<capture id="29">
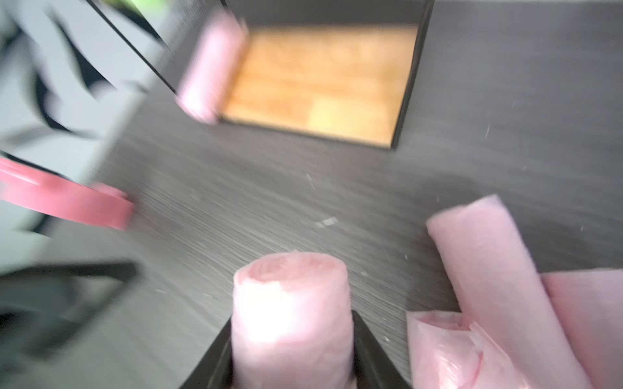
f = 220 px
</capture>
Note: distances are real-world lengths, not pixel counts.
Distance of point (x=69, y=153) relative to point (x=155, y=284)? Around 334 millimeters.
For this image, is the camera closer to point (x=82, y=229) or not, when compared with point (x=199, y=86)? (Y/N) N.
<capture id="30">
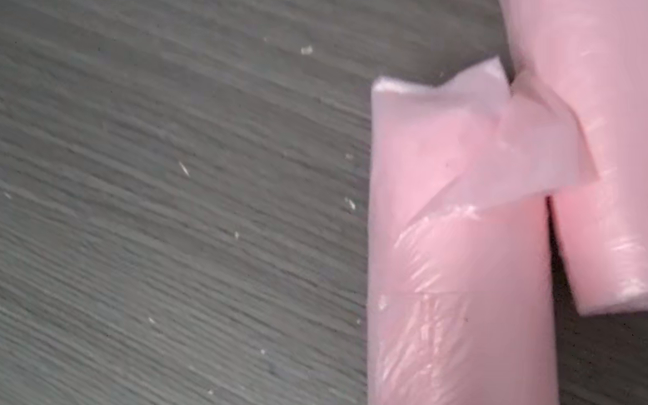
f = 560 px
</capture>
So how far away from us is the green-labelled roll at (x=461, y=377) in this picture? Around 117 millimeters.
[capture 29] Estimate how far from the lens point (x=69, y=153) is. Around 411 millimeters.
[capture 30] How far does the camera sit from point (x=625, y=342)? Around 145 millimeters.
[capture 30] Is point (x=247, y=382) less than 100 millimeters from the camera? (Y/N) N.
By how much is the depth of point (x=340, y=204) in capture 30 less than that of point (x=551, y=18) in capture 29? 61 millimeters.
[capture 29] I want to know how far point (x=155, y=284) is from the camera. Around 283 millimeters.
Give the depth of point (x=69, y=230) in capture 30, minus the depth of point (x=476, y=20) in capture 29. -52 millimeters.
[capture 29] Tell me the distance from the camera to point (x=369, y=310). Around 204 millimeters.
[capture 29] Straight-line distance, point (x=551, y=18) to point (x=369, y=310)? Around 365 millimeters.
